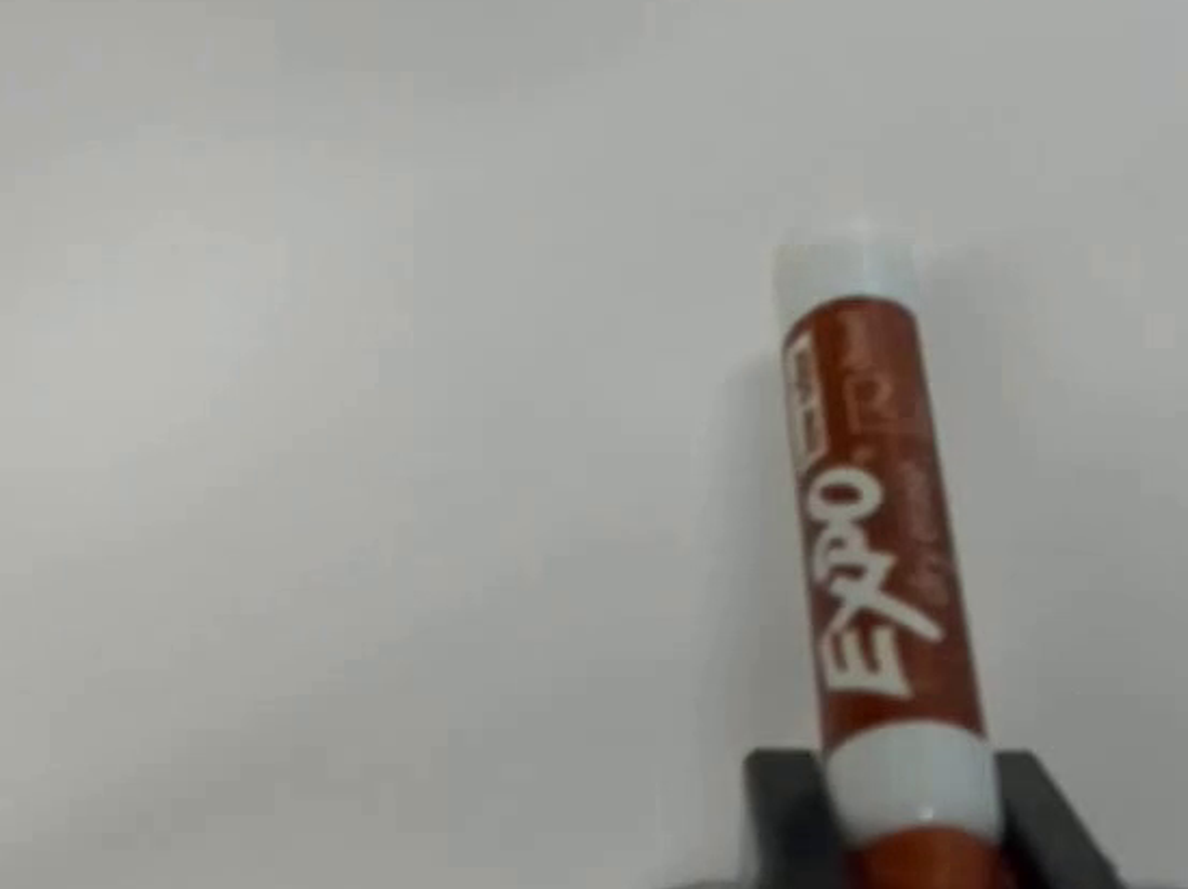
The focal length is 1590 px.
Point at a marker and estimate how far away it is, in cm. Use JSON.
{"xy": [890, 637], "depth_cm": 16.9}
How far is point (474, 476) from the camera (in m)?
0.237
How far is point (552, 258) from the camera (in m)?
0.239
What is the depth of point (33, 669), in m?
0.223
